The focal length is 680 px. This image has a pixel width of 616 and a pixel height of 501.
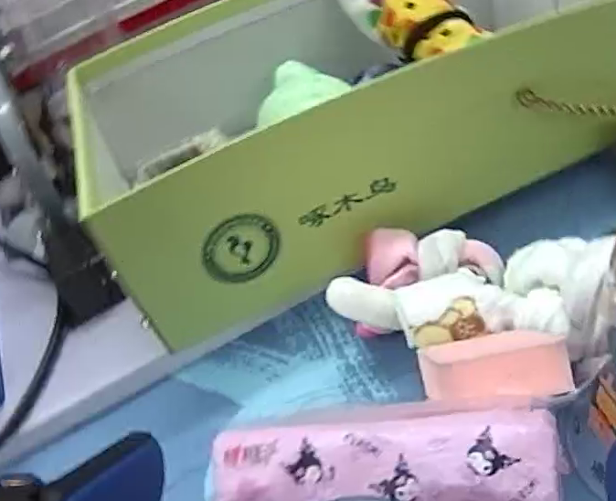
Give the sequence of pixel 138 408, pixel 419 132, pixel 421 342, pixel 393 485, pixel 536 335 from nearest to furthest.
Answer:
pixel 393 485
pixel 536 335
pixel 421 342
pixel 419 132
pixel 138 408

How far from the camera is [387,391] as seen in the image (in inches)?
11.35

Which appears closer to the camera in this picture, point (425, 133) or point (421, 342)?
point (421, 342)

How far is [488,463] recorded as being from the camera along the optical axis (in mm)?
176

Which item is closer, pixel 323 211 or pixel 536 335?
pixel 536 335

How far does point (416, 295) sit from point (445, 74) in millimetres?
93

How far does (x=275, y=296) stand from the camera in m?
0.32

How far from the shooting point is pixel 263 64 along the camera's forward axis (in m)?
0.41

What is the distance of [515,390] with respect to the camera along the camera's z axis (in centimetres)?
19.7

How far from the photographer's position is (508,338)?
20.8 cm

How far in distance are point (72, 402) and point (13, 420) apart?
33 mm

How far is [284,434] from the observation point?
0.20 meters

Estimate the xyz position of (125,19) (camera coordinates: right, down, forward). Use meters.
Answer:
(-0.130, -0.160, 0.445)

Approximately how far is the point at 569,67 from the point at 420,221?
4.06 inches

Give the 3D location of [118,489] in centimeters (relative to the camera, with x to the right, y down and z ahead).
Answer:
(-3.5, 4.3, 11.5)

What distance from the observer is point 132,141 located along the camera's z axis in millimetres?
405

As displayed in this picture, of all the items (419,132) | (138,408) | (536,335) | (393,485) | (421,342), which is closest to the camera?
(393,485)

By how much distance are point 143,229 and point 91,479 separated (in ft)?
0.56

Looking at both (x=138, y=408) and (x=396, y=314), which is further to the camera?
(x=138, y=408)

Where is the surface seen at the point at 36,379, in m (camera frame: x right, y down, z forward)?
(-0.138, 0.063, 0.319)

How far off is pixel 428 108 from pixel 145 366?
176 mm

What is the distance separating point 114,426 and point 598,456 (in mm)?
219

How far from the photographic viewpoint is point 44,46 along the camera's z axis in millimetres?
382
